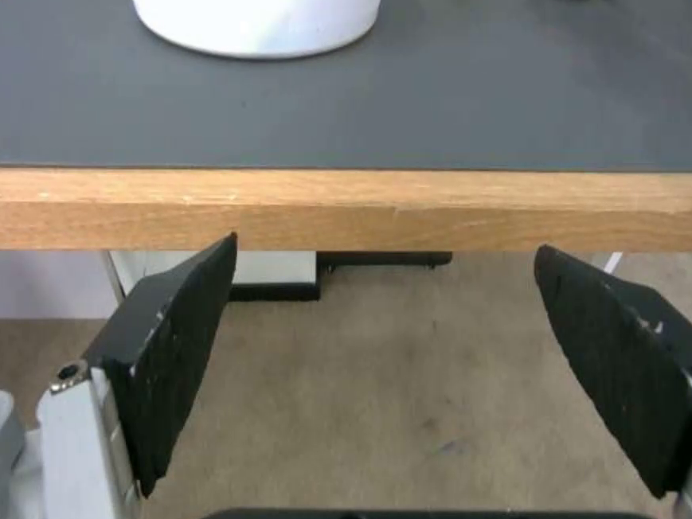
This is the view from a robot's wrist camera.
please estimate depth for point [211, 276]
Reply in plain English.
Seen from the camera, point [211, 276] lies at a depth of 4.3 inches.
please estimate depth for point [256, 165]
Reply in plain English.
Seen from the camera, point [256, 165] lies at a depth of 7.4 inches.
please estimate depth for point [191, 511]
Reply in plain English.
Seen from the camera, point [191, 511] lies at a depth of 33.3 inches.
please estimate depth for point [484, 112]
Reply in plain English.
Seen from the camera, point [484, 112] lies at a depth of 9.4 inches.
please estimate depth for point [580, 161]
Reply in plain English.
Seen from the camera, point [580, 161] lies at a depth of 8.4 inches.
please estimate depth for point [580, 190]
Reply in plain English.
Seen from the camera, point [580, 190] lies at a depth of 7.8 inches.
